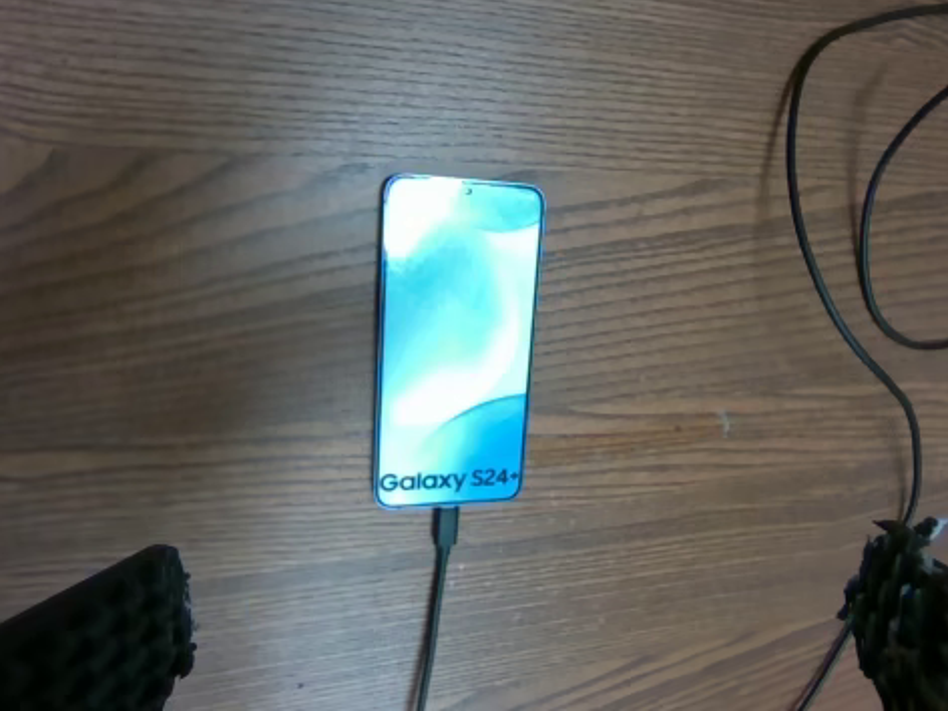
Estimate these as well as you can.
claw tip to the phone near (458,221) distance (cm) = 22.3
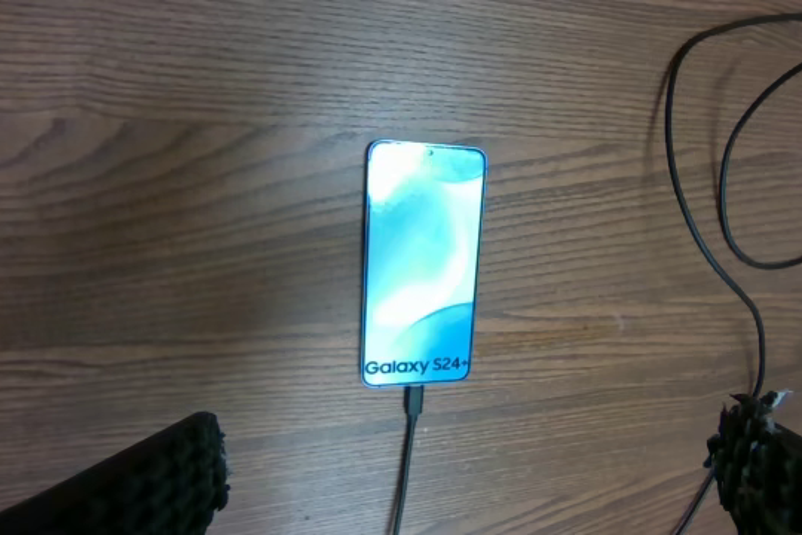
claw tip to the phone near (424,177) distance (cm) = 22.4
